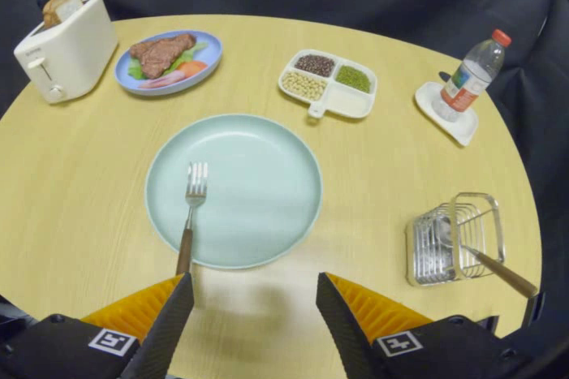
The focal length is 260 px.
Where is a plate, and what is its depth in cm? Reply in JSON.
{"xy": [258, 194], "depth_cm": 31.2}
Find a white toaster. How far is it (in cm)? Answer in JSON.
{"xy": [66, 53], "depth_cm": 27.8}
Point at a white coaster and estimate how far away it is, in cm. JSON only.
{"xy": [446, 111], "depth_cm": 38.5}
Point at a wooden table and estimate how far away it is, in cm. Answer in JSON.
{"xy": [64, 194], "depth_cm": 29.3}
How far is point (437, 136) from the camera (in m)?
0.382
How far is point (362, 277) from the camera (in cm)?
26.5
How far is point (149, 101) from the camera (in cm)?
39.8
